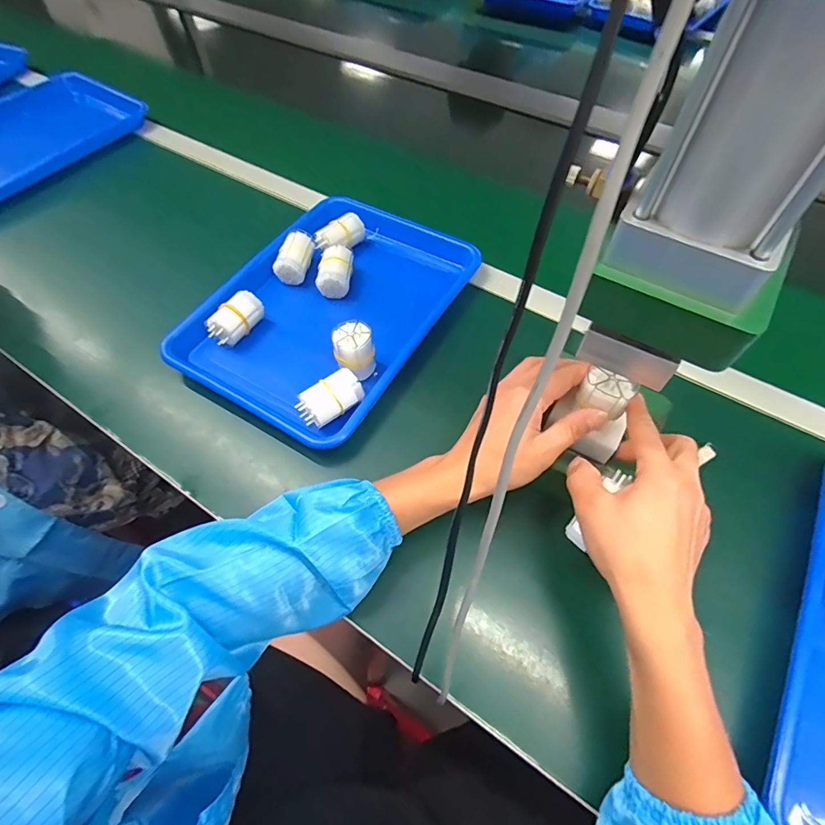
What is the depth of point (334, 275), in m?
0.535
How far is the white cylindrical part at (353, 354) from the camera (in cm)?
46.7
